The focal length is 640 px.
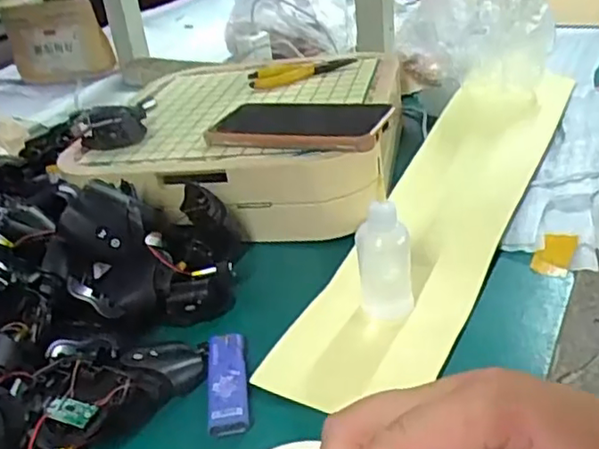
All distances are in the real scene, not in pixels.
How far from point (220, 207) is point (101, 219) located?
9.6 cm

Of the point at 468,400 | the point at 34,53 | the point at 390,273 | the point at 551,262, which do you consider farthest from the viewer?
the point at 34,53

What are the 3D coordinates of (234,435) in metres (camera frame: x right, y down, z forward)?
(-0.038, 0.123, 0.374)

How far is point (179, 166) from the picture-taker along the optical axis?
53.5cm

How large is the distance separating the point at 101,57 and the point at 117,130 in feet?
1.547

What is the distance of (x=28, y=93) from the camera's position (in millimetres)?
990

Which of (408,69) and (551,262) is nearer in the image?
(551,262)

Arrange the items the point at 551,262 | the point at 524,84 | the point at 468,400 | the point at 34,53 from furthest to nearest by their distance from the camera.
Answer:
the point at 34,53 → the point at 524,84 → the point at 551,262 → the point at 468,400

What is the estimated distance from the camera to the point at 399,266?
43.5 centimetres

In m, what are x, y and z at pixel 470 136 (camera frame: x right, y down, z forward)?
(0.167, -0.086, 0.625)

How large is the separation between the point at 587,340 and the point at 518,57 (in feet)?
3.078

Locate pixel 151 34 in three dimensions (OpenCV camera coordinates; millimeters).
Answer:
(-259, -332, 1115)

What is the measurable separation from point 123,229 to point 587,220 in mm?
362

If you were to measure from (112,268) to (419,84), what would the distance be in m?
0.411

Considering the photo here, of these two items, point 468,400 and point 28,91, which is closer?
point 468,400

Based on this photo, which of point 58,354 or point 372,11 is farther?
point 372,11

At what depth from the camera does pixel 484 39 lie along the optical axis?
0.645 m

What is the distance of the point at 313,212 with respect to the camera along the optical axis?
1.728 feet

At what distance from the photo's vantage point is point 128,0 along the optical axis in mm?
1034

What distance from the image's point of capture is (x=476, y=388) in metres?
0.198

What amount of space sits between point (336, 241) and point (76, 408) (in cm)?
24.9

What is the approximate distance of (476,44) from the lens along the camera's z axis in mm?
645

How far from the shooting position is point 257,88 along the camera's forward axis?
67.9 centimetres
